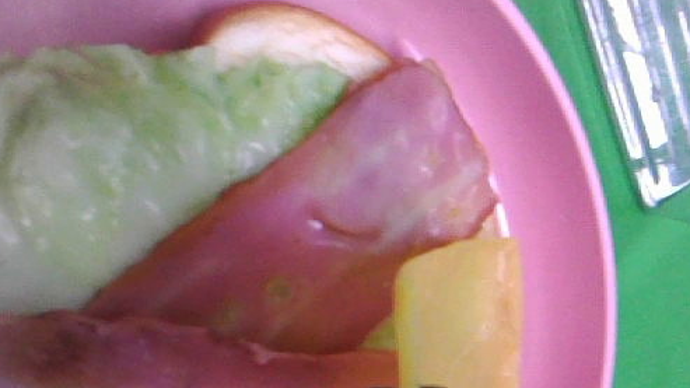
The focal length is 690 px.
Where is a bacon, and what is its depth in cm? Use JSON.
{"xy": [286, 266], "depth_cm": 13.9}
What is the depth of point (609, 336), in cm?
18.7
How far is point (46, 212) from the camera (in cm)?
11.9
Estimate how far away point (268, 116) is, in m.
0.136
